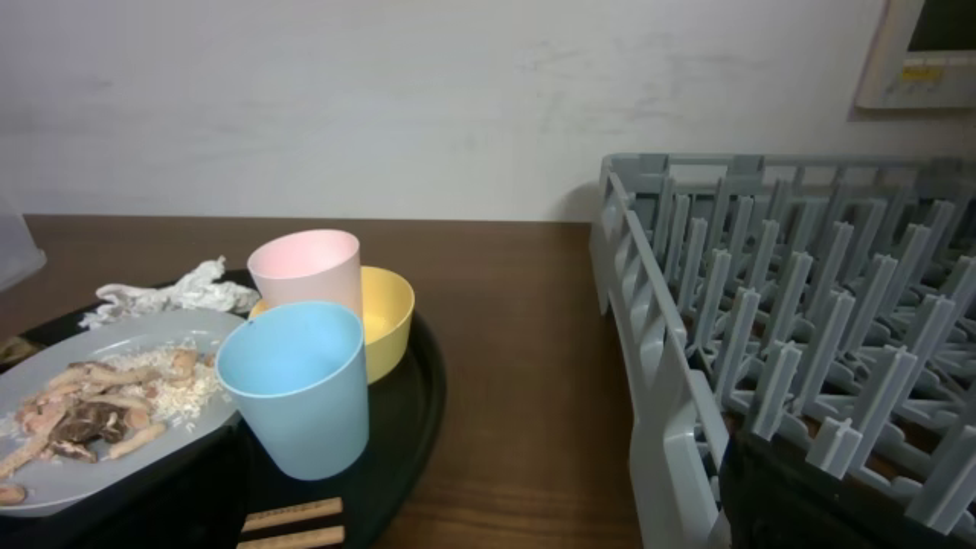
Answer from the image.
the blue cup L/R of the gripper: Left
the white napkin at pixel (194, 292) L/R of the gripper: Left
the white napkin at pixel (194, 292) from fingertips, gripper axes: 25.7 cm left, 12.4 cm down and 31.4 cm forward
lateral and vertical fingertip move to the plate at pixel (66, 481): 24.6 cm left and 16.0 cm down
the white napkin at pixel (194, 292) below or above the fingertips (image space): Above
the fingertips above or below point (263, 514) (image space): Above
